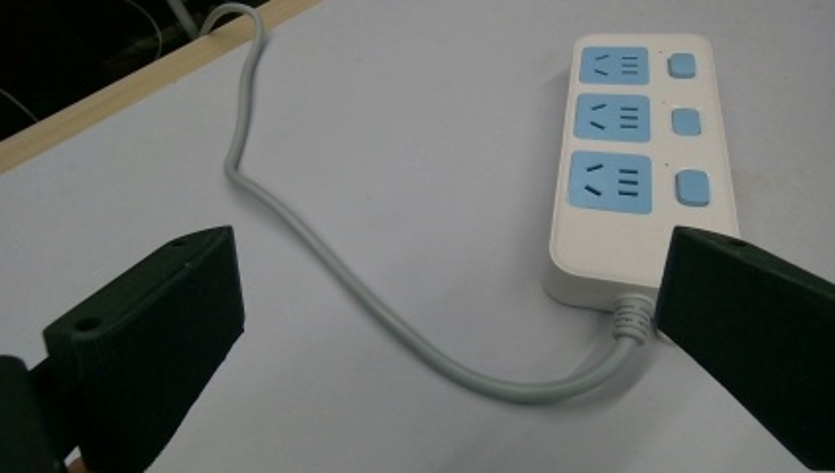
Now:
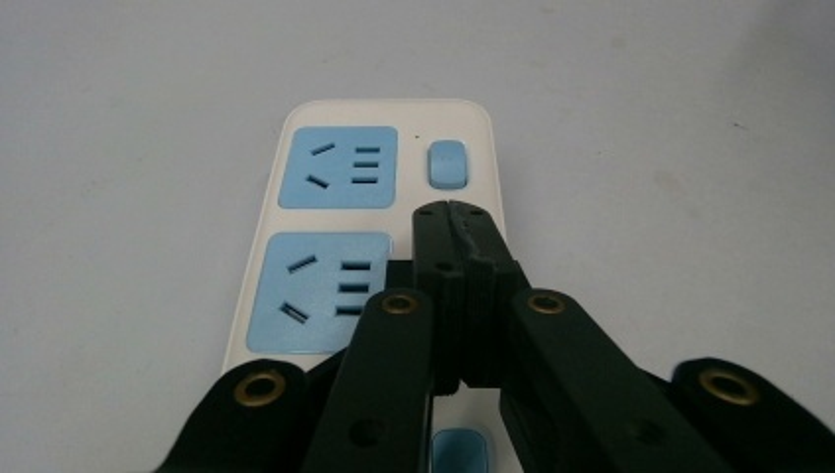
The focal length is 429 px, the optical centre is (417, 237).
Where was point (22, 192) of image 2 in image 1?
[401, 87]
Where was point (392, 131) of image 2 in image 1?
[644, 48]
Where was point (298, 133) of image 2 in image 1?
[584, 49]
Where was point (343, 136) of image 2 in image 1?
[613, 51]
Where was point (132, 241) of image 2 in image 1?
[469, 112]
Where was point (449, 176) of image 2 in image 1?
[684, 71]
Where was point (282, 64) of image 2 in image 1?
[546, 20]
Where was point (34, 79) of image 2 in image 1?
[390, 31]
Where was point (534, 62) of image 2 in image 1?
[736, 18]
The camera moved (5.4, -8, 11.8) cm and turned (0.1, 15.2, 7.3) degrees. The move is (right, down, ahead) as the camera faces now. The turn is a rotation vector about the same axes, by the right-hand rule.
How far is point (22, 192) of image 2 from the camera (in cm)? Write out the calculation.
Same point in image 1: (401, 87)
Lens distortion: small
With the camera's turn undone = (401, 87) rotated by (-0.1, -15.2, -7.3) degrees = (263, 91)
Parallax in x = 263 - 22 = 241 px
Pixels from centre = 263 - 417 = -154 px
Depth = (focal length * move right - pixels from centre * move ahead) / parallax = (429 * 5.4 - (-154) * 11.8) / 241 = (2316.6 - (-1817.2)) / 241 = 4133.8 / 241 = 17.2 cm
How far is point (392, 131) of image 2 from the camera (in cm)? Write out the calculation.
Same point in image 1: (644, 48)
Lens distortion: small
With the camera's turn undone = (644, 48) rotated by (-0.1, -15.2, -7.3) degrees = (491, 47)
Parallax in x = 491 - 392 = 99 px
Pixels from centre = 491 - 417 = 74 px
Depth = (focal length * move right - pixels from centre * move ahead) / parallax = (429 * 5.4 - 74 * 11.8) / 99 = (2316.6 - 873.2) / 99 = 1443.4 / 99 = 14.6 cm
